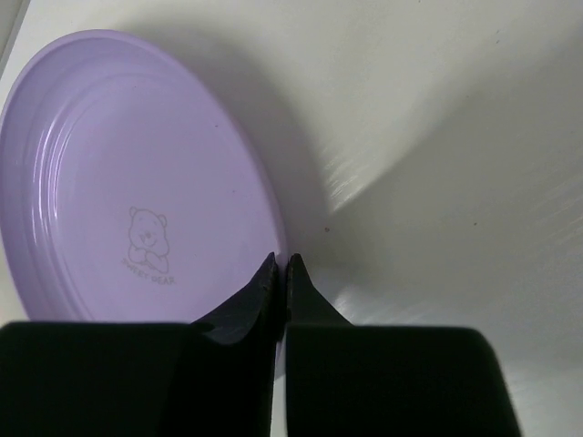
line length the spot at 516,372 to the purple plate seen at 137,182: 0.184 m
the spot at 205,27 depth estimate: 0.150 m
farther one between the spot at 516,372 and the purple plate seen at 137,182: the purple plate seen at 137,182
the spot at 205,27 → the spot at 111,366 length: 0.153 m
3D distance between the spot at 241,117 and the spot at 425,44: 0.076 m
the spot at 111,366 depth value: 0.031 m
